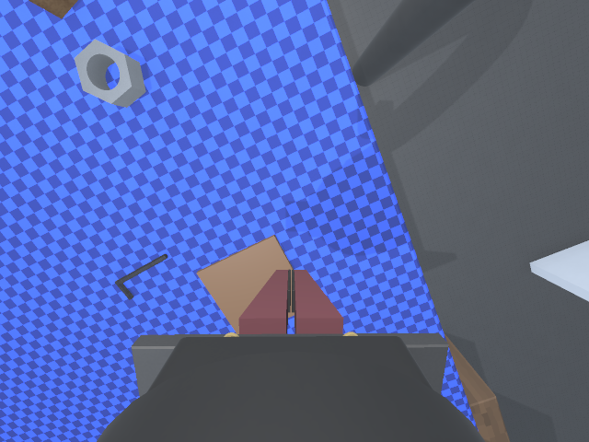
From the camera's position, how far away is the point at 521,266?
1058 mm

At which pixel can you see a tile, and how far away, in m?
(244, 277), 0.218 m

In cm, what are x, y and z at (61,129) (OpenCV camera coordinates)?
(-17.1, -6.7, 18.8)

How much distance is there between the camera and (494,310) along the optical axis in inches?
43.91

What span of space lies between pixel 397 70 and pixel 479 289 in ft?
3.07

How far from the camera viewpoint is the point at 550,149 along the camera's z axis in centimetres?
93.1

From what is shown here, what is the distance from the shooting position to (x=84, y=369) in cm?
24.8

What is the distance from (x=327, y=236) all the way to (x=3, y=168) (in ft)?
0.84

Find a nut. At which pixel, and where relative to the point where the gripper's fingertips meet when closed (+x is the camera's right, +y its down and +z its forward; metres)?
(96, 75), offset (-0.130, -0.129, 0.031)

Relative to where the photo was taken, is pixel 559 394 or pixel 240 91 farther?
pixel 559 394

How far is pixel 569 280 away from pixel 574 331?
473 mm

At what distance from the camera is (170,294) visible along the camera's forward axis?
0.23 metres

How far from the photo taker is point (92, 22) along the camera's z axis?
170 millimetres

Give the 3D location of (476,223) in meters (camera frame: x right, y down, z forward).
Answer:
(0.715, 0.009, 1.006)

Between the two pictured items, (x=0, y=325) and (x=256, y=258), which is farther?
(x=0, y=325)

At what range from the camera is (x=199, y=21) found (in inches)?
6.71

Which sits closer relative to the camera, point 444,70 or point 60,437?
point 60,437

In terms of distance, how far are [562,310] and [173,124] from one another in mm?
1634

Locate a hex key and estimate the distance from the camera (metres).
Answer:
(135, 273), 0.216 metres

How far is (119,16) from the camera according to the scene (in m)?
0.17
